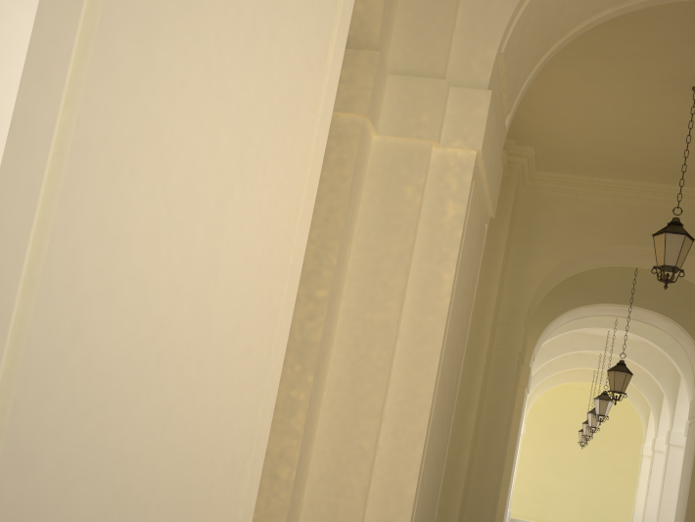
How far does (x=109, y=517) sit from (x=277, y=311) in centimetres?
96

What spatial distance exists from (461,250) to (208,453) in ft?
13.1

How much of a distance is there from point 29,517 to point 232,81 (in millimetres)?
1060

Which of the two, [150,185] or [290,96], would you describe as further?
[290,96]

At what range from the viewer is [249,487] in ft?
7.93

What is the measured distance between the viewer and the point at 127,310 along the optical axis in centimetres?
167

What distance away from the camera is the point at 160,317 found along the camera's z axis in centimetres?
180

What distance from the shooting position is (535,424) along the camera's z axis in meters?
39.2

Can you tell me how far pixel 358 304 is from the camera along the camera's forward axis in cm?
572

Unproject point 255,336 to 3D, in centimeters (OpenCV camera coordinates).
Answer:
(-25, 21, 234)

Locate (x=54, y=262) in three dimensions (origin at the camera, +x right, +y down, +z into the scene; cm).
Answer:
(-48, 1, 143)

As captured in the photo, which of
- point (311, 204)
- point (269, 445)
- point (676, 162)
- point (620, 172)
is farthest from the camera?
point (620, 172)

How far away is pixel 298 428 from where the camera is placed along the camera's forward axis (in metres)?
5.28

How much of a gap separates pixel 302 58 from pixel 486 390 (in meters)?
11.9

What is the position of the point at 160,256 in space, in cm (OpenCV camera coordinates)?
(-38, -1, 177)

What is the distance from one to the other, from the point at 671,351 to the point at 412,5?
18.8m

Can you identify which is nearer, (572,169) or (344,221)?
(344,221)

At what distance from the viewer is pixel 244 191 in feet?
7.06

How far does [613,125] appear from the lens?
12.2 metres

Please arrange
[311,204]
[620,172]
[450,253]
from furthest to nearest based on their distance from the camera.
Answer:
[620,172] → [450,253] → [311,204]

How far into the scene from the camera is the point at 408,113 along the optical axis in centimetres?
595

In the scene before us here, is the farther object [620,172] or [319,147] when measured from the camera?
[620,172]

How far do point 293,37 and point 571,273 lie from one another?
537 inches
